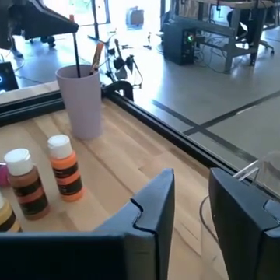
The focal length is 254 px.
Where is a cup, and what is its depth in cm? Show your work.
Position in the image: (85, 101)
Edges: (75, 64), (93, 137)
Span in the image = sqrt((93 - 75)**2 + (137 - 64)**2) = 75 px
True span ~ 14.6 cm
Distance = focal length * true span / span in the image = 254 * 14.6 / 75 = 49.4 cm
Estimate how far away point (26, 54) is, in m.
3.67
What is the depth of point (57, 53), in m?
3.77
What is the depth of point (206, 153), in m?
0.46
